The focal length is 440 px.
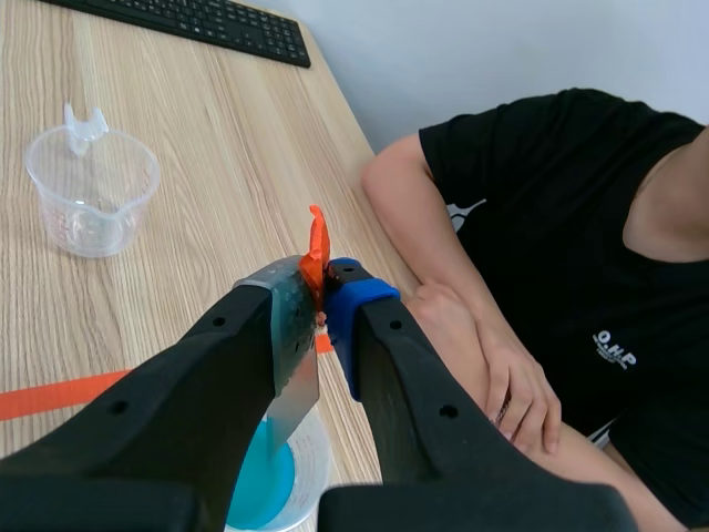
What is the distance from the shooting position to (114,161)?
394 mm

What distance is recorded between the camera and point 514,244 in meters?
0.568

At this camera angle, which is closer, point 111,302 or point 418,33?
point 111,302

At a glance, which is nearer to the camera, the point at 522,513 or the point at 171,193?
the point at 522,513

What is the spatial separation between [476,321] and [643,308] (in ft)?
0.614

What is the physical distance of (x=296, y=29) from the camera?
2.534 ft

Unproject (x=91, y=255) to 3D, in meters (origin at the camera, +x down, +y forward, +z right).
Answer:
(-0.007, 0.377, -0.237)

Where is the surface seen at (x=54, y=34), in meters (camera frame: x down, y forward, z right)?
(-0.277, 0.518, -0.371)

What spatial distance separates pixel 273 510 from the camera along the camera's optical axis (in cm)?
31.9

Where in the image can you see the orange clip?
[316, 257]

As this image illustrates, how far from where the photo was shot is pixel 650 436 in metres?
0.464

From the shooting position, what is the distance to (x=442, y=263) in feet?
1.771

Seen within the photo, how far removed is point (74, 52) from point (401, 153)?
1.381 feet

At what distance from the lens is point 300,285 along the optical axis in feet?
0.387

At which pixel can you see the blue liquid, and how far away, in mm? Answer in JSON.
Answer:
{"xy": [263, 488], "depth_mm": 333}

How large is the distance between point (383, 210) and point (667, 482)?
1.446 ft

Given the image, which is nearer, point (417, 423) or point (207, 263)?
point (417, 423)

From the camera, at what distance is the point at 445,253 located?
543 millimetres

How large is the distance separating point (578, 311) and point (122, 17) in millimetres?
715
